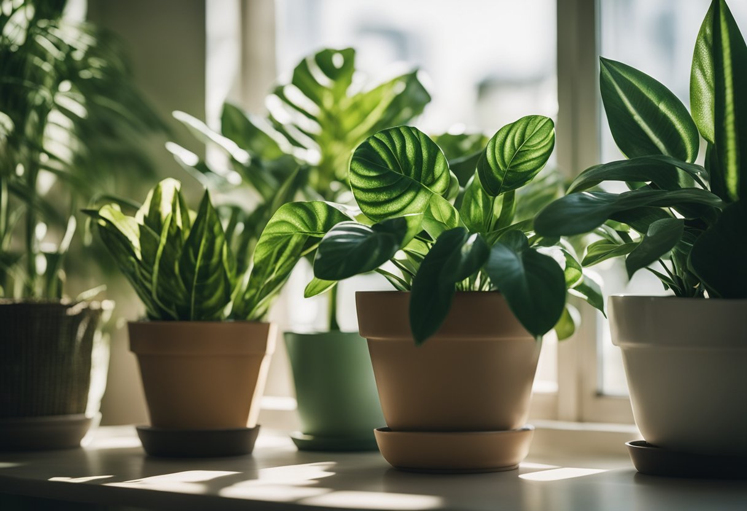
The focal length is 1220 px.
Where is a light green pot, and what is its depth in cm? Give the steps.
Position in the image: (333, 391)
Edges: (320, 333), (348, 449)
Size in pixels = sqrt((348 - 320)^2 + (449 - 333)^2) = 119 px
Real size ≈ 13.0 cm
Depth = focal length * real size / size in pixels = 1220 * 13.0 / 119 = 133.3 cm
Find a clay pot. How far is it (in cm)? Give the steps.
Position in the image: (449, 365)
Edges: (362, 335), (530, 386)
Size in pixels = sqrt((530 - 362)^2 + (386 - 335)^2) = 176 px
Real size ≈ 15.9 cm
Depth = focal length * real size / size in pixels = 1220 * 15.9 / 176 = 110.2 cm
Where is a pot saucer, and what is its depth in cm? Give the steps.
Position in the image: (454, 449)
Edges: (379, 449), (527, 449)
Size in pixels = 527 - 379 = 148 px
Real size ≈ 13.3 cm
Depth = focal length * real size / size in pixels = 1220 * 13.3 / 148 = 109.6 cm
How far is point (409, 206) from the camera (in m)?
1.107
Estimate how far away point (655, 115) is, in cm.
111.0
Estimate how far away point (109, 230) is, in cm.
125.2
